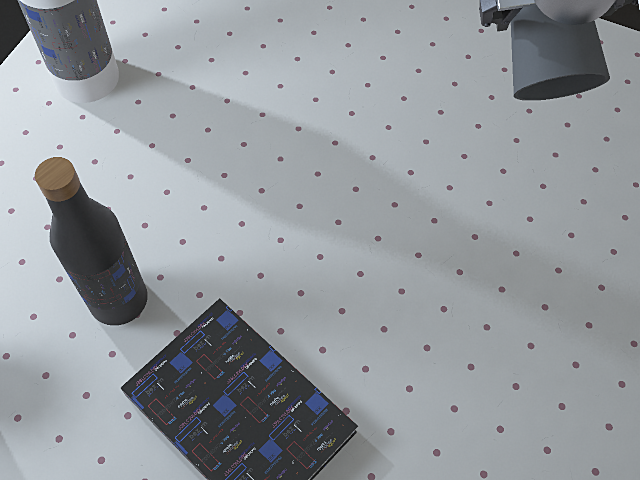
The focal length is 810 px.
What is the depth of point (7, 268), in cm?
83.6
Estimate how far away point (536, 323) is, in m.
0.813
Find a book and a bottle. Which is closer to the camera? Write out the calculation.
Book: pixel (238, 404), depth: about 74.8 cm
Bottle: pixel (91, 246), depth: about 67.7 cm
Comparison: 67.7 < 74.8
Closer: bottle
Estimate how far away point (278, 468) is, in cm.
72.1
